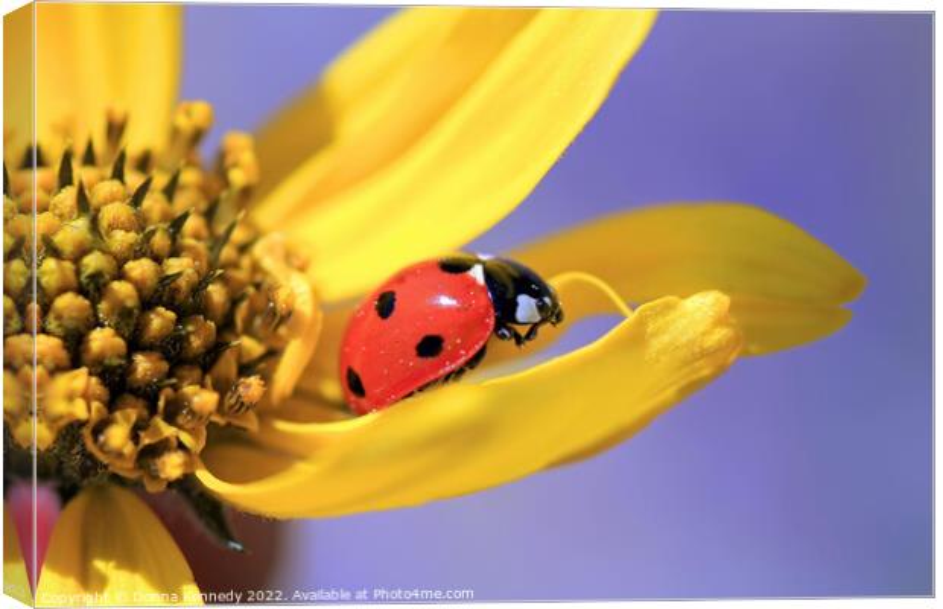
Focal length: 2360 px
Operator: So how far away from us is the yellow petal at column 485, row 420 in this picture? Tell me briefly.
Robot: Estimated at 6.9 cm.
